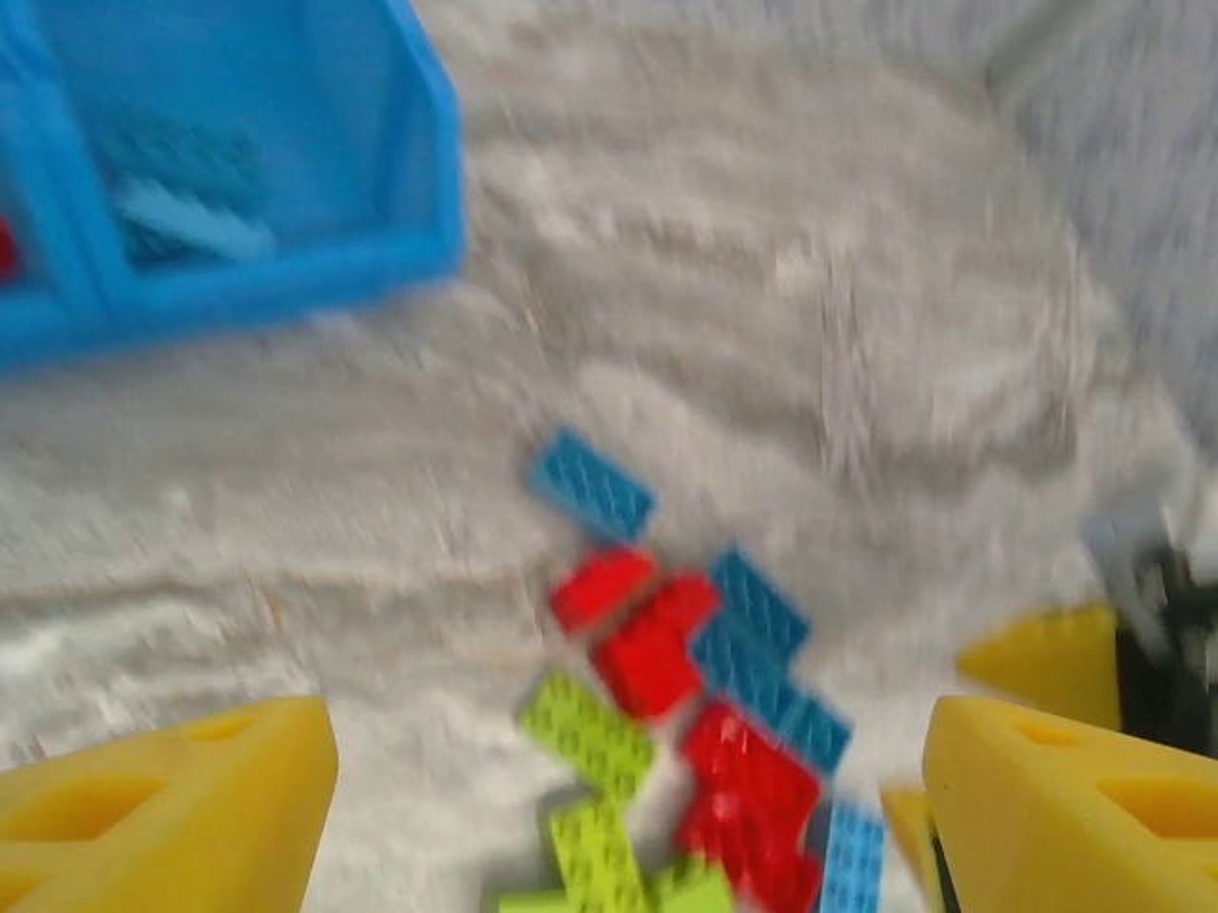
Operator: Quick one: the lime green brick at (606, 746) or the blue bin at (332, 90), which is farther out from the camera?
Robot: The blue bin
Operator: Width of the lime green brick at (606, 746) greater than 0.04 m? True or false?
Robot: False
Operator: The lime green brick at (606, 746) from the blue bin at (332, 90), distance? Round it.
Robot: 38 cm
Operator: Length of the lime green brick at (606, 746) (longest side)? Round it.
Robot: 6 cm
